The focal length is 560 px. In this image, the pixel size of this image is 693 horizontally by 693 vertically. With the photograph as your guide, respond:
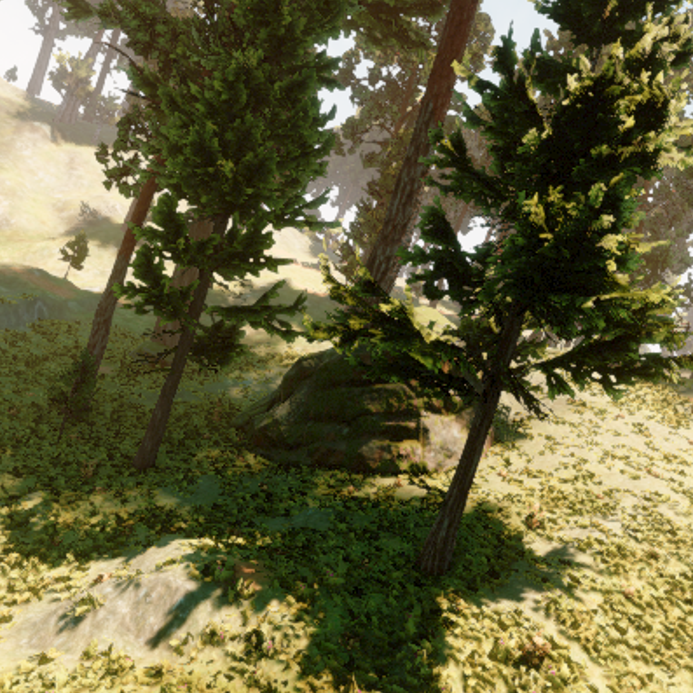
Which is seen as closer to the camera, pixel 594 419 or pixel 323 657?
pixel 323 657

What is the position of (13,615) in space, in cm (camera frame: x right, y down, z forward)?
(-789, 638, 1391)

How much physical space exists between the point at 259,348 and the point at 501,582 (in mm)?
27253

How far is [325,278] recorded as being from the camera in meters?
13.1

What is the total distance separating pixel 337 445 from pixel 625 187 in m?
14.0

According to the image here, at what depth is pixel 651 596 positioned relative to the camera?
46.8 feet

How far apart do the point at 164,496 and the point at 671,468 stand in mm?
18012

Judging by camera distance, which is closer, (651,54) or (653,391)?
(651,54)

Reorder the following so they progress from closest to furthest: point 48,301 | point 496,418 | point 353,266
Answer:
point 496,418, point 48,301, point 353,266

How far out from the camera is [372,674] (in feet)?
36.3

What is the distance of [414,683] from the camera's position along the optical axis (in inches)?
431

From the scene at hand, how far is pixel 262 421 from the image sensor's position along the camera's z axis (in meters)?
23.9

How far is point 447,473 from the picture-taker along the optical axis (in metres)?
20.9

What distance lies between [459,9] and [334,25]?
6253 mm

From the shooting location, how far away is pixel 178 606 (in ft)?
40.0

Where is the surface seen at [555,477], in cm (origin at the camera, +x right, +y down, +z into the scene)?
(751, 465, 1972)

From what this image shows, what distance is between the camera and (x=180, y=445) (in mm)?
24044

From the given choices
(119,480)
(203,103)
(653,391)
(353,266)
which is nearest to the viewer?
(203,103)

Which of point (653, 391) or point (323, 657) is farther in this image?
point (653, 391)

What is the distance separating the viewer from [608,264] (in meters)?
10.0

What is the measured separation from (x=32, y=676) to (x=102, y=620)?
58.7 inches

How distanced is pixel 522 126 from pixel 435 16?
2245cm

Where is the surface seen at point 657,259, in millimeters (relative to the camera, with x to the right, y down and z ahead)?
(25767, -7229, 44753)
